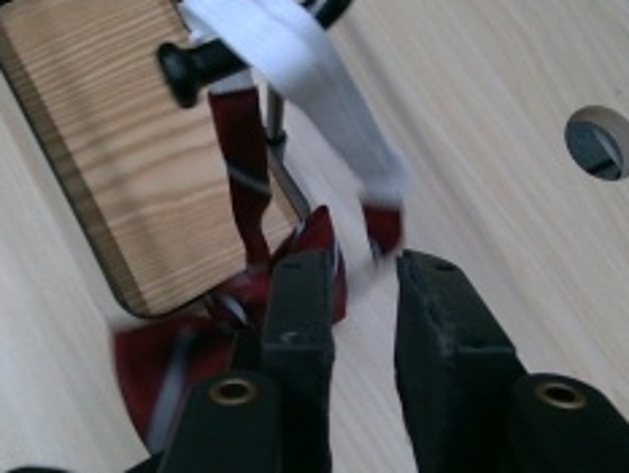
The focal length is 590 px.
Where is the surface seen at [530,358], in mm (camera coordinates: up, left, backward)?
(-64, -113, -308)

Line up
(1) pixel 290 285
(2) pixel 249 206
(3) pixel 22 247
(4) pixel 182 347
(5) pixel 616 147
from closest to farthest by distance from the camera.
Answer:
1. (1) pixel 290 285
2. (2) pixel 249 206
3. (4) pixel 182 347
4. (3) pixel 22 247
5. (5) pixel 616 147

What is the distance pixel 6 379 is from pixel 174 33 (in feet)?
0.645

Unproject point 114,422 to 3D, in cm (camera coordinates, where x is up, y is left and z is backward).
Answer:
(-8.6, 9.2, -26.6)

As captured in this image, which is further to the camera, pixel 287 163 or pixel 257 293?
pixel 287 163

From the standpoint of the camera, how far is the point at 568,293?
322 mm

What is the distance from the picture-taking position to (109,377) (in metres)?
0.272

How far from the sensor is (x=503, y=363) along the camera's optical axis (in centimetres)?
7.3

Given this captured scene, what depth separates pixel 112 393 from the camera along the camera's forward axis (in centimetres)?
27.0

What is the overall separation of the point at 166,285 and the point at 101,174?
66mm

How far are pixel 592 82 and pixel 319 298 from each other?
34.3 centimetres

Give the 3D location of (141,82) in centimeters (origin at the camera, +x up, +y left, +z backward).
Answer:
(8.1, 9.2, -31.1)

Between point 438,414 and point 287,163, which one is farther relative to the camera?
point 287,163

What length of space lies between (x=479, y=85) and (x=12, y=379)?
0.298m

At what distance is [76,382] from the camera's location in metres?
0.270

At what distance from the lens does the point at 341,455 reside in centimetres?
27.9

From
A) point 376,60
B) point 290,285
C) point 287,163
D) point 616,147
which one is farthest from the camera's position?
point 616,147

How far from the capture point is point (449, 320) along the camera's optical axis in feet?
0.262

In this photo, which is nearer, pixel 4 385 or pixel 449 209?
pixel 4 385

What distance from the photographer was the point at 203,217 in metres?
0.292

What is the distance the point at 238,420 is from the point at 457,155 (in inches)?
11.57

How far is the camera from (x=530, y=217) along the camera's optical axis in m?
0.333

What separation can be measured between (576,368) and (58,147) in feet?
0.956
